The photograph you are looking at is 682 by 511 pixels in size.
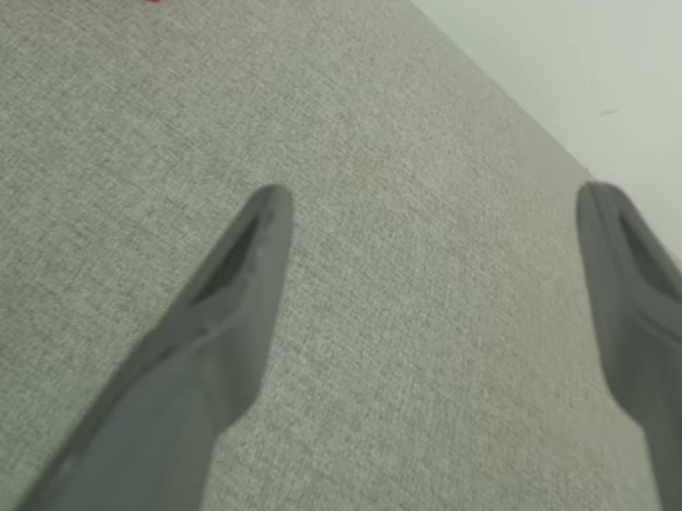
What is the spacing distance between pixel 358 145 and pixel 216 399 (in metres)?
0.217

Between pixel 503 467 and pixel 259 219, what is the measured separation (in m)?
0.187

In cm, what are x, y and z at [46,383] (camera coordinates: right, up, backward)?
(-6.8, -3.0, -17.9)

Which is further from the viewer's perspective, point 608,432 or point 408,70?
point 408,70

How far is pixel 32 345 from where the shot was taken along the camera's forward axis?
18.1cm

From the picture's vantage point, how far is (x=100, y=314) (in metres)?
0.193

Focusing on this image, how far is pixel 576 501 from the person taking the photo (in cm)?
27.3

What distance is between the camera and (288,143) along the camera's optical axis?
10.49 inches

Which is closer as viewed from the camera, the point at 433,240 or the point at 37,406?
the point at 37,406

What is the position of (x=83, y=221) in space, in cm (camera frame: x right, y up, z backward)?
(-6.8, 1.0, -20.2)

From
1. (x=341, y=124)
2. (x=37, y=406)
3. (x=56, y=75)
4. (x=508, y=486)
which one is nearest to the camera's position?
(x=37, y=406)

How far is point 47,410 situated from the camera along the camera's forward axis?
6.96 inches

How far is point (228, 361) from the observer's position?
8.8 cm

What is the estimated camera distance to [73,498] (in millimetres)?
69

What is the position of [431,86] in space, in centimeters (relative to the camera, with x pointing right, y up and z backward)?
(5.0, 9.1, -37.4)

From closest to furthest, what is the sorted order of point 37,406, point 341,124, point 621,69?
point 37,406
point 341,124
point 621,69

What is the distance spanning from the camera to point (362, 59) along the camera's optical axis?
337 millimetres

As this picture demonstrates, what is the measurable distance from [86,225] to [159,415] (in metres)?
0.136

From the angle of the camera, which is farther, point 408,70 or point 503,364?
point 408,70

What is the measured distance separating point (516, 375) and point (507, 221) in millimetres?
89

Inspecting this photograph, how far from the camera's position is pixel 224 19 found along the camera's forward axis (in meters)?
0.280

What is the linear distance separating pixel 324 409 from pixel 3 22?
0.490 ft

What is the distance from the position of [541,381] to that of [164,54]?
194mm
